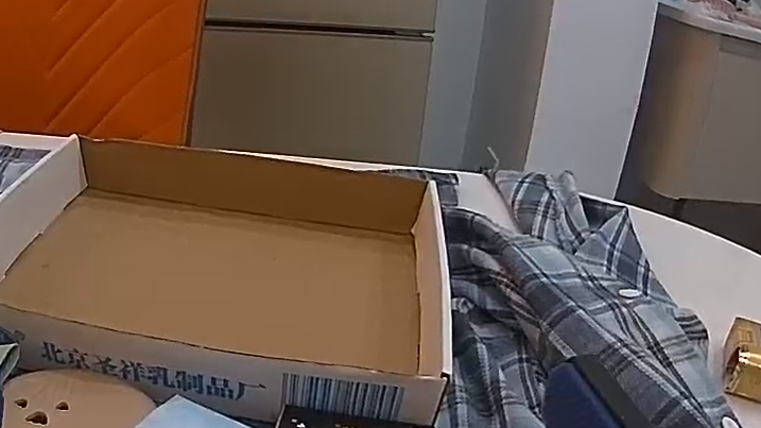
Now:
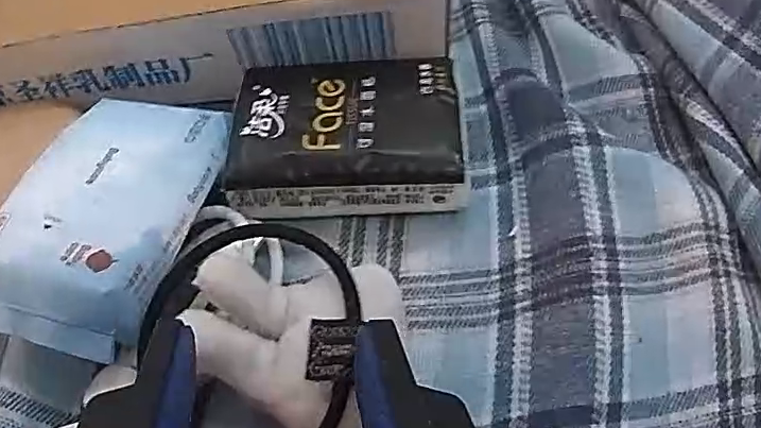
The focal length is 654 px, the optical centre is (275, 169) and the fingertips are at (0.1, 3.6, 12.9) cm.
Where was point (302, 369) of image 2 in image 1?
out of view
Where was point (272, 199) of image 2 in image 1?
out of view
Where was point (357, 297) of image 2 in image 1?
out of view
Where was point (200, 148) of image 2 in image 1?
out of view
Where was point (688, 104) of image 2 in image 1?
out of view
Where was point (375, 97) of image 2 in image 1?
out of view
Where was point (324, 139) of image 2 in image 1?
out of view
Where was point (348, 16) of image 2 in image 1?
[372, 385]
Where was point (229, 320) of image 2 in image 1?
out of view
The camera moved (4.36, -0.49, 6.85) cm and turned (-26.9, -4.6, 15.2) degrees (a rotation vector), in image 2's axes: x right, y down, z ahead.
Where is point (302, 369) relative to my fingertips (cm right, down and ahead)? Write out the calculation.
In image 1: out of view, so can't triangulate
Depth ≈ 13.4 cm
Right of the camera = (x - centre x) × depth / focal length = (302 - 275) × 13.4 / 654 = 0.6 cm
Down from the camera = (y - centre y) × depth / focal length = (369 - 169) × 13.4 / 654 = 4.1 cm
Offset = (right, down, depth) - fingertips = (0.6, 4.1, 13.4) - (0.1, 3.6, 12.9) = (0.5, 0.5, 0.5) cm
Would closing now pinch that exact spot? yes
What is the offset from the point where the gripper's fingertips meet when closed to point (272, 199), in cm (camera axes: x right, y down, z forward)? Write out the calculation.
In image 1: out of view, so can't triangulate
Depth ≈ 17.2 cm
Right of the camera = (x - centre x) × depth / focal length = (272 - 275) × 17.2 / 654 = -0.1 cm
Down from the camera = (y - centre y) × depth / focal length = (199 - 169) × 17.2 / 654 = 0.8 cm
Offset = (right, down, depth) - fingertips = (-0.1, 0.8, 17.2) - (0.1, 3.6, 12.9) = (-0.2, -2.8, 4.3) cm
Would closing now pinch that exact spot? no
